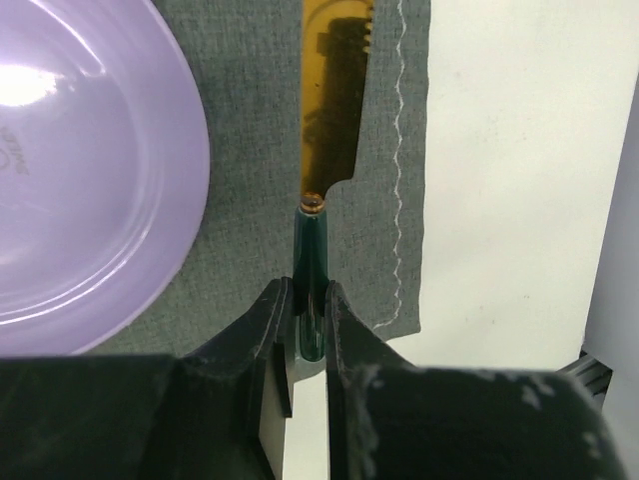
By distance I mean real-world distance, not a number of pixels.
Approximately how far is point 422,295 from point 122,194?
0.23 m

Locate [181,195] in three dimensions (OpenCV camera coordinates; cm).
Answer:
(-7.1, -2.4, 19.4)

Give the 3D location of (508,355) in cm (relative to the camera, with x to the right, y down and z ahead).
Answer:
(19.5, 11.7, 40.8)

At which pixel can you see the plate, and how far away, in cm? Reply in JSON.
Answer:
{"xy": [80, 180], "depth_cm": 18.2}

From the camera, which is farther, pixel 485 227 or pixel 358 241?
pixel 485 227

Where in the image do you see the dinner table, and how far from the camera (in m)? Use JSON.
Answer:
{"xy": [510, 199], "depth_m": 0.333}

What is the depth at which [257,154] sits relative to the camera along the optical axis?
0.729 ft

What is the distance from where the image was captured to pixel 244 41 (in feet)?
0.66

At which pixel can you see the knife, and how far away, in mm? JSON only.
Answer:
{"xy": [334, 120], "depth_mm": 98}

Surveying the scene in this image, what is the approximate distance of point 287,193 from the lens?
0.24 metres

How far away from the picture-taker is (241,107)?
211 millimetres

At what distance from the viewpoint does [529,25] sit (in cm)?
28.5

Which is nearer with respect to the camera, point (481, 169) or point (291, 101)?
point (291, 101)

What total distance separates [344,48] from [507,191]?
0.929ft

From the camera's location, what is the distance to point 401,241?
290 millimetres

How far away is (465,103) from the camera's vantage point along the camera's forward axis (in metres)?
0.28

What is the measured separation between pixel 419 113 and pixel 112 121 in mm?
185

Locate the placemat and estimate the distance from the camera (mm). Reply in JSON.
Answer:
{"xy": [250, 120], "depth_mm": 215}

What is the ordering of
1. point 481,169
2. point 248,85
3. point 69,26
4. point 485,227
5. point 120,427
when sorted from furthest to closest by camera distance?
point 485,227, point 481,169, point 248,85, point 69,26, point 120,427

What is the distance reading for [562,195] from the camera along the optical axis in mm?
366

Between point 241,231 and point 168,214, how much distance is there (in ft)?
0.15
